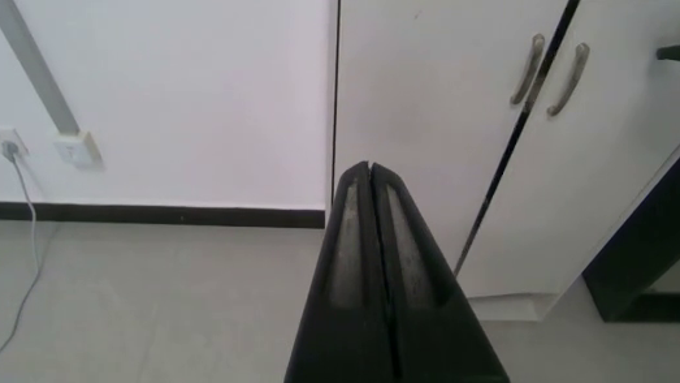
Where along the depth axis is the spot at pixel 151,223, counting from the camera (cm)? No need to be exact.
Approx. 126 cm
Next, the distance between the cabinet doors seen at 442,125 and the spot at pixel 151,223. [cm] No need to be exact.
Approx. 97 cm
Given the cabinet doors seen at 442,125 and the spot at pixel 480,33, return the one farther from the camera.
The cabinet doors seen at 442,125
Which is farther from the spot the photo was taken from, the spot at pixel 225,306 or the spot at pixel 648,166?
The spot at pixel 225,306
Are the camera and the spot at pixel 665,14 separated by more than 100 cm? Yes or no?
No
